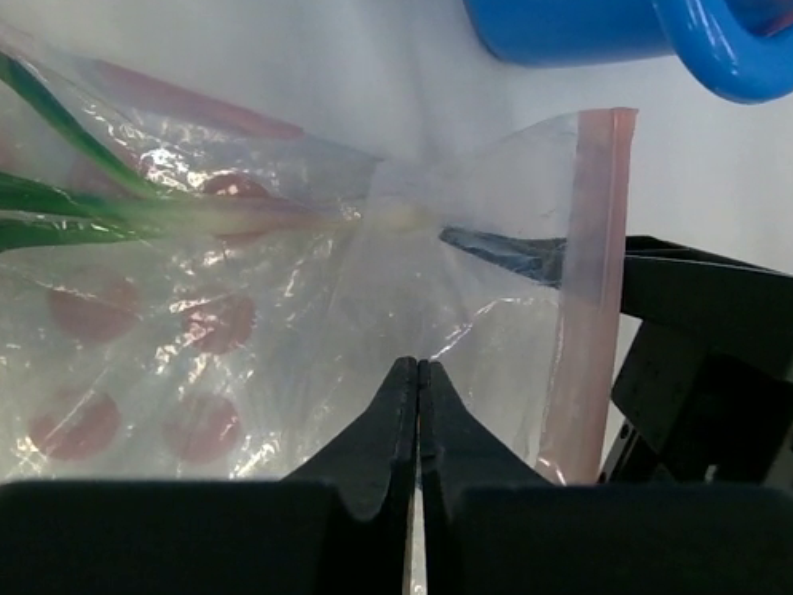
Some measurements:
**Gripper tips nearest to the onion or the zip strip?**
The nearer one: the zip strip.

